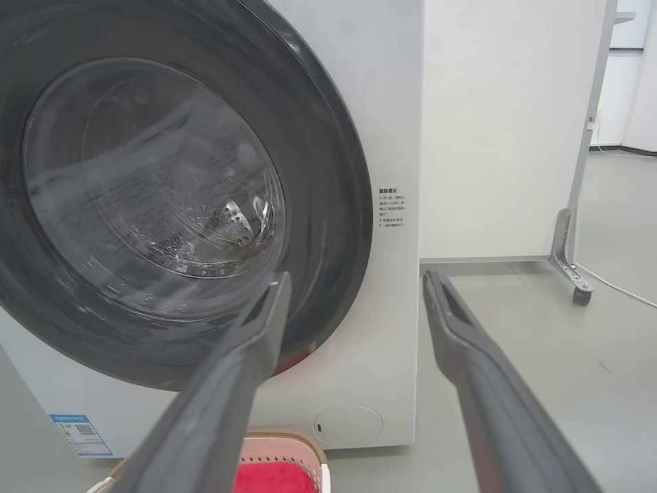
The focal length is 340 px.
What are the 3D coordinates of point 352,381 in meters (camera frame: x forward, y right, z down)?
(0.506, 0.037, 0.209)

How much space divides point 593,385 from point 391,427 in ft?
1.546

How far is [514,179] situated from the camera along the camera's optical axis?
935 mm

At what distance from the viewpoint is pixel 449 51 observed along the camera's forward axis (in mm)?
825

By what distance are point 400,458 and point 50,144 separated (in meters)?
0.682

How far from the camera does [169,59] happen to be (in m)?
0.350

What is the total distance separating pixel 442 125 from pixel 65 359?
930 millimetres

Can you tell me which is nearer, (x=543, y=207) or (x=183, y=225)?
(x=183, y=225)

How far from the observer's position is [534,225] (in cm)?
98.6

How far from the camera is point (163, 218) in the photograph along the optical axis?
1.518 ft

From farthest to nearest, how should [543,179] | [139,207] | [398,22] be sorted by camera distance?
[543,179] → [139,207] → [398,22]

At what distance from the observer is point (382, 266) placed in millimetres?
431

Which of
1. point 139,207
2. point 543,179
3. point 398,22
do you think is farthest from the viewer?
point 543,179

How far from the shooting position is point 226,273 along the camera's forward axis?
1.544 ft

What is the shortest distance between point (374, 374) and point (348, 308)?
0.491 feet

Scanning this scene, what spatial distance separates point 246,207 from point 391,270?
201mm

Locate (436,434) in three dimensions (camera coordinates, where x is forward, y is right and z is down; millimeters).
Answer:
(597, 207, 362)

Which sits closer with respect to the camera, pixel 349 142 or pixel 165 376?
pixel 349 142

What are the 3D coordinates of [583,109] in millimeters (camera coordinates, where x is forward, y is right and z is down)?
(845, 687, -374)

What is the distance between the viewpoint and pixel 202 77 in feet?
1.164

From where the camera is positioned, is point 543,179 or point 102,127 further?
point 543,179

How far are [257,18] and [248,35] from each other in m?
0.016

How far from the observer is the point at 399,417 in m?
0.538
